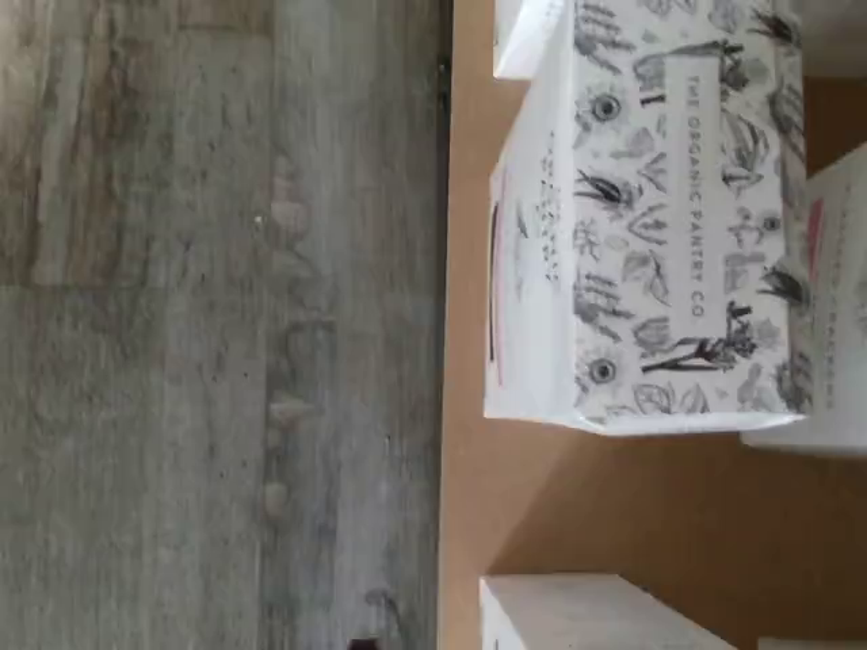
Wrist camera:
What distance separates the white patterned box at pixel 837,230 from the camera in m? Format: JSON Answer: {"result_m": 0.33}
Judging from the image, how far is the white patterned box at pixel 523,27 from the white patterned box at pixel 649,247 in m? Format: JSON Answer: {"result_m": 0.18}
